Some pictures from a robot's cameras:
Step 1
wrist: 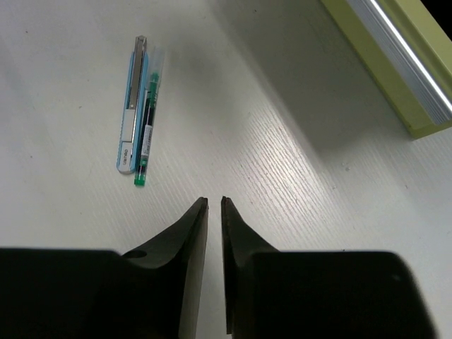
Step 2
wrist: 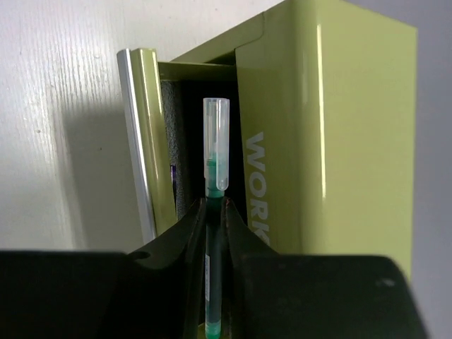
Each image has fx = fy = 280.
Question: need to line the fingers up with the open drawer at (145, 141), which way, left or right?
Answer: left

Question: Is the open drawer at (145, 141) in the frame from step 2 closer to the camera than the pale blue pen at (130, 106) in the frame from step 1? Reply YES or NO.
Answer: YES

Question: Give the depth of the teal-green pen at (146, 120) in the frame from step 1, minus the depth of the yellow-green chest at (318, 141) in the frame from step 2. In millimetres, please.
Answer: 114

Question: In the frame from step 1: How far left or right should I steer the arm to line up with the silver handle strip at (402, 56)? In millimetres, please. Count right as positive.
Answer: +96

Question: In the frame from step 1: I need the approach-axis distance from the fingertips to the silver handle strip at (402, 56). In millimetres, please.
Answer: 54

